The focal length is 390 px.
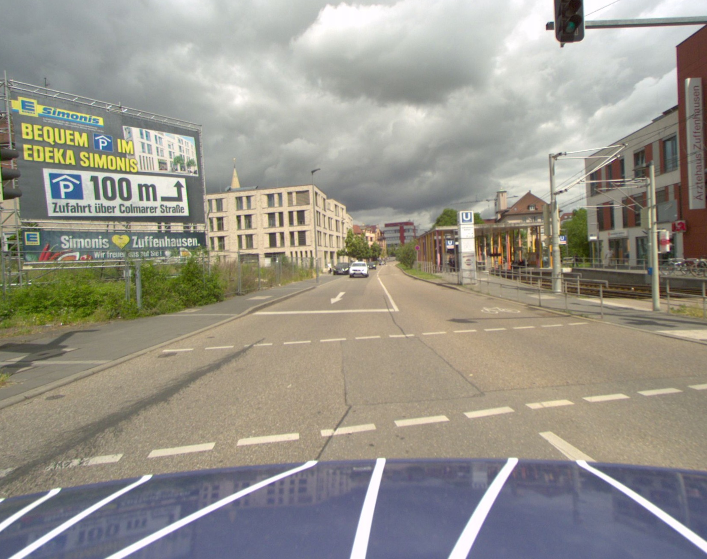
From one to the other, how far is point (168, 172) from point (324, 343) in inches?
466

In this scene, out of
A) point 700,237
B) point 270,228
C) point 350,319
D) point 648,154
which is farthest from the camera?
point 270,228

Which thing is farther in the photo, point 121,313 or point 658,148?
point 658,148

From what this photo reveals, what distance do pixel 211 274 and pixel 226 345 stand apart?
406 inches

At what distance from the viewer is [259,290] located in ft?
69.4

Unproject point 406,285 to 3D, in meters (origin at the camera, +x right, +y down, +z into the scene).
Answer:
(3.44, 0.35, 24.88)

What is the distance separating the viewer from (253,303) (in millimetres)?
15296

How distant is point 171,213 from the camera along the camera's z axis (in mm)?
16201

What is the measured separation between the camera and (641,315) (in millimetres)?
10204

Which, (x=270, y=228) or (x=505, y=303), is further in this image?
(x=270, y=228)

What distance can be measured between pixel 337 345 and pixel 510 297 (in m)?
10.4

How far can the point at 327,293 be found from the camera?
1978 cm

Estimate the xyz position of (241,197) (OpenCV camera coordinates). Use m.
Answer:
(-19.21, -14.41, 68.92)

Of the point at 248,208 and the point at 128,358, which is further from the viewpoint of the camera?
the point at 248,208

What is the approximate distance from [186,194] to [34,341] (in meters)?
8.74

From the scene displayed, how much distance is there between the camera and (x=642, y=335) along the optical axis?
7484mm

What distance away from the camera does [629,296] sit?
1632 centimetres

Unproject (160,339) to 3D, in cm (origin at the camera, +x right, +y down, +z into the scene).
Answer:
(-428, 132, 916)

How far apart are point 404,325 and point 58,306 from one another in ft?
32.0

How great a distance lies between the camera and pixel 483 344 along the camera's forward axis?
293 inches

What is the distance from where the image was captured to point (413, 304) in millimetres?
14375

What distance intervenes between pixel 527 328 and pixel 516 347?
217cm

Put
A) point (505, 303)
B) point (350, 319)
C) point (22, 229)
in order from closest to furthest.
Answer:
point (350, 319), point (505, 303), point (22, 229)
